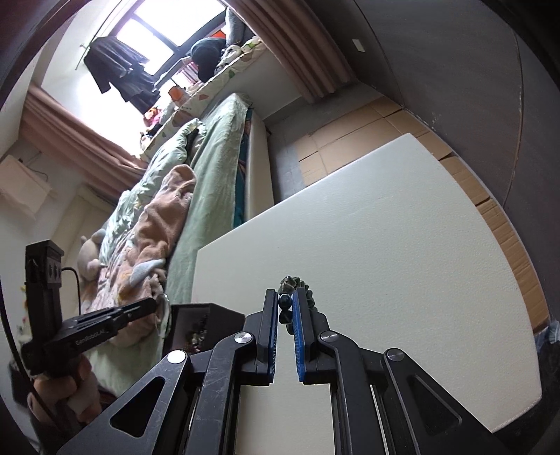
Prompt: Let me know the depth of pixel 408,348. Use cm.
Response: Around 14.6 centimeters

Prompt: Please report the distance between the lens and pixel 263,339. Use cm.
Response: Around 8.0 centimeters

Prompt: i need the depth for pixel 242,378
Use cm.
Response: Around 6.5 centimeters

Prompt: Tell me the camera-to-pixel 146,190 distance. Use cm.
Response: Around 82.6 centimeters

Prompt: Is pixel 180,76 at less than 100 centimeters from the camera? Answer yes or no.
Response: No

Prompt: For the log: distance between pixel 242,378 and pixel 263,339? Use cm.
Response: Around 1.9 centimeters

